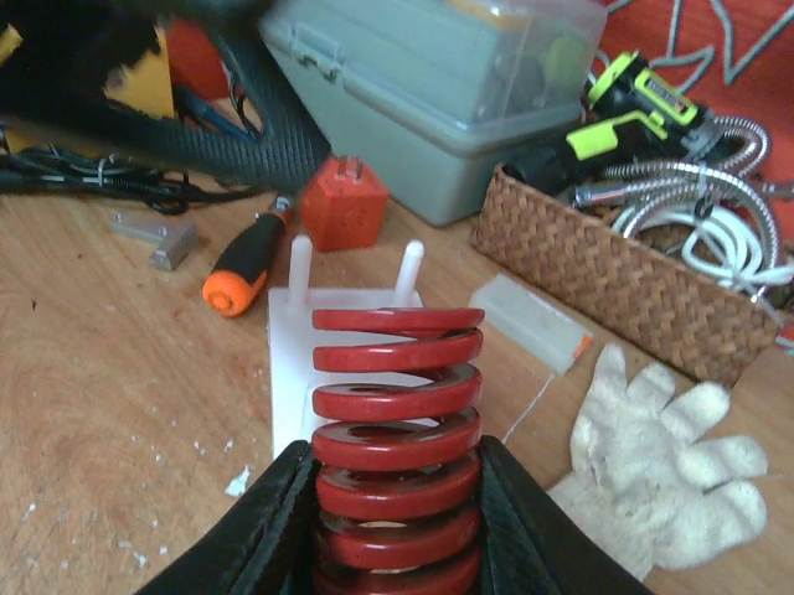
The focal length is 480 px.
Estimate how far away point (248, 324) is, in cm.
35.5
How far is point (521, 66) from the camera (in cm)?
41.6
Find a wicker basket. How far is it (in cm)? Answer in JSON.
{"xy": [707, 331], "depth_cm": 37.0}
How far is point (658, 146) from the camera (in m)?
0.454
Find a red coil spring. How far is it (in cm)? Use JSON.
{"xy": [398, 480], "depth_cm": 7.5}
